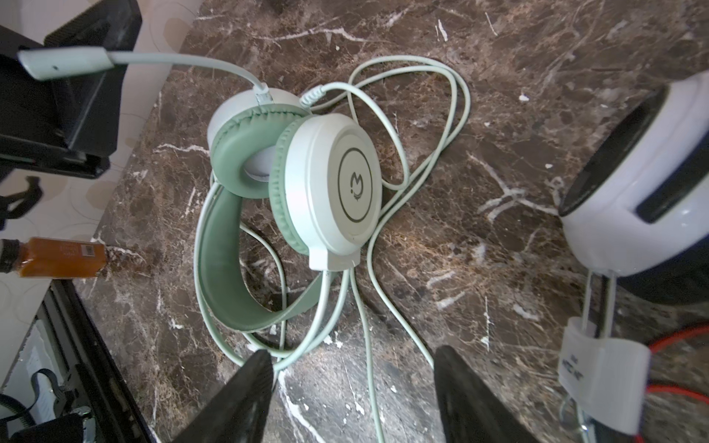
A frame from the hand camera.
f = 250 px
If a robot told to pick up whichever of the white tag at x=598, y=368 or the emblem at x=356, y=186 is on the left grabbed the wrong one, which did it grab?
the white tag

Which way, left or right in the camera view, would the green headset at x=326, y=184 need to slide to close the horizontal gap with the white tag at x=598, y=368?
right

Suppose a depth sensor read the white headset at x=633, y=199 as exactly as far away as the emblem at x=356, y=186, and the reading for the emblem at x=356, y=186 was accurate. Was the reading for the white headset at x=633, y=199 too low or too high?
too high

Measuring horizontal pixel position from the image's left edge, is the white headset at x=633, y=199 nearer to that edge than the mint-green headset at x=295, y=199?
no

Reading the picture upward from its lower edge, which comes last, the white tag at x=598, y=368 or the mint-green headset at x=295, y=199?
the mint-green headset

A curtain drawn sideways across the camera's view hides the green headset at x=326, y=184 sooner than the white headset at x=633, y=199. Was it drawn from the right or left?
left

